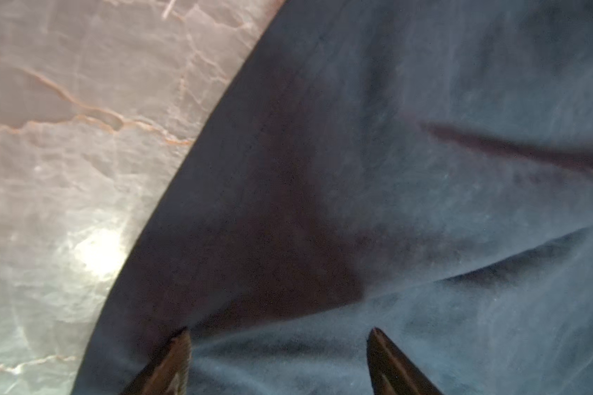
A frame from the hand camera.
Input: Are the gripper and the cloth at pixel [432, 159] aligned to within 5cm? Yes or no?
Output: no
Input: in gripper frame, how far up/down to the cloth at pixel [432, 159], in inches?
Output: up 2.4
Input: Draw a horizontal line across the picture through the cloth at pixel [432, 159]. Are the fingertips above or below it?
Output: below
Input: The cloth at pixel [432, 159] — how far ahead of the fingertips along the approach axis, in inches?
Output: 1.4
